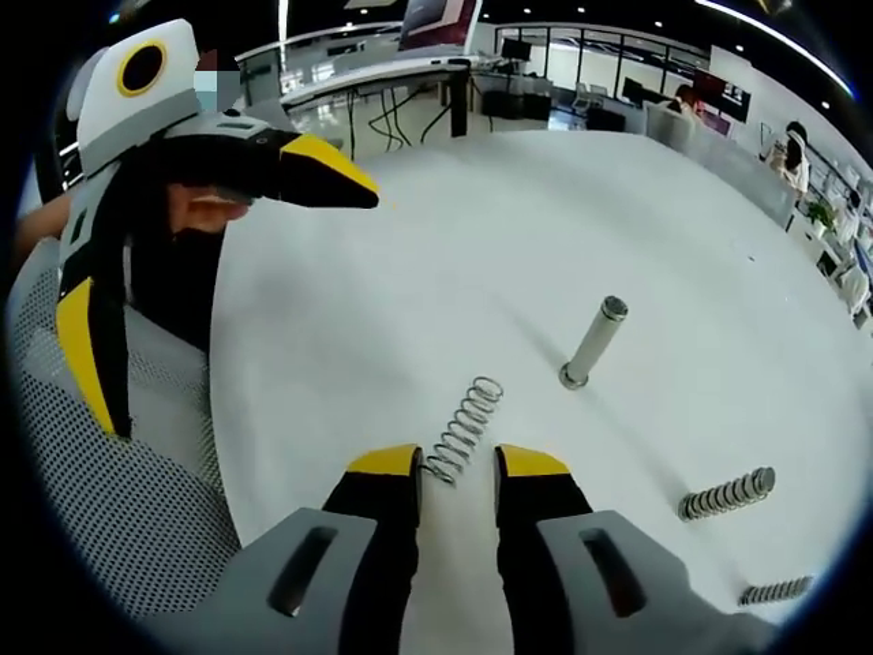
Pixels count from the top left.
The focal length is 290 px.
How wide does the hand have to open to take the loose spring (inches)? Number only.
0.7

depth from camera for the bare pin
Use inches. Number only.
4.5

